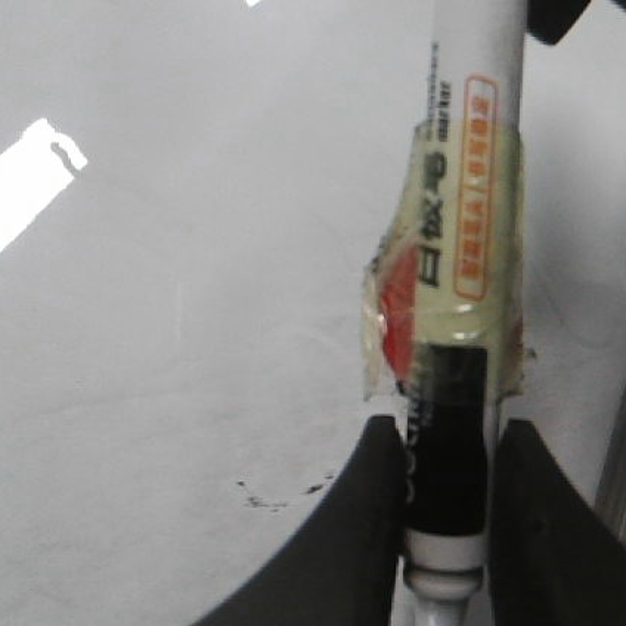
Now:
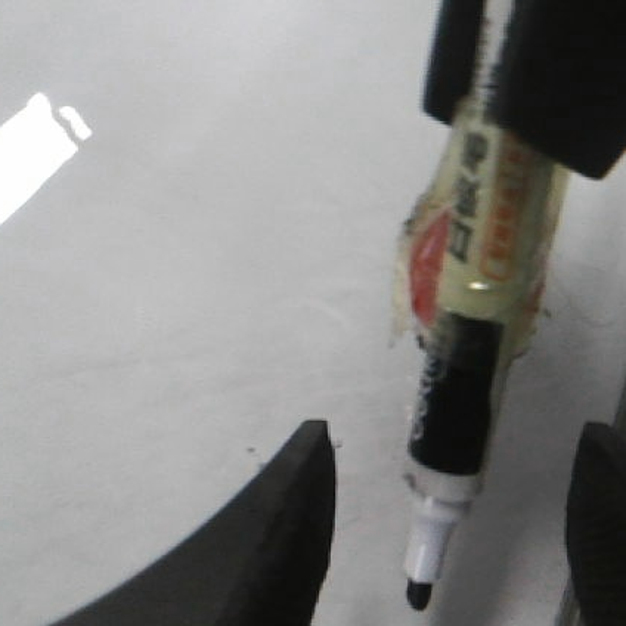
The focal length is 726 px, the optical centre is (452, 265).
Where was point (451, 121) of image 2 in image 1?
moved
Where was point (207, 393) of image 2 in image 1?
[200, 424]
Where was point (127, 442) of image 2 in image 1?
[120, 475]
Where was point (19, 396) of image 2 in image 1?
[12, 431]
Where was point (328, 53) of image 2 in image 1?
[319, 80]
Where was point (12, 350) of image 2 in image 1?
[4, 385]
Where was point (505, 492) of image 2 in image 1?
hidden
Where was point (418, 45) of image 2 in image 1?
[409, 69]
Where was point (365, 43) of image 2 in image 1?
[356, 69]
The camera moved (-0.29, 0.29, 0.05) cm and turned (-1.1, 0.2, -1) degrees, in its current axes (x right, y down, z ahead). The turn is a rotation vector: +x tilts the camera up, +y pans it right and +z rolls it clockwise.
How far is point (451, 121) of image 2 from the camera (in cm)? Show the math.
Same point in image 1: it moved, so can't triangulate
Depth by eye ≈ 12.6 cm
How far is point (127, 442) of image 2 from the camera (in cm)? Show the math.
Same point in image 1: (120, 475)
Lens distortion: small
With the camera's turn undone = (120, 475) rotated by (1.1, -0.2, 1) degrees = (115, 454)
Shift in x = 115 − 127 = -12 px
Pixels from centre = 115 − 452 = -337 px
Depth = (focal length × move right − pixels from centre × move ahead) ÷ shift = (726 × (-0.29) − (-337) × 0.05) ÷ (-12) = (-210.54 − (-16.85)) ÷ (-12) = -193.69 ÷ (-12) = 16.1 cm
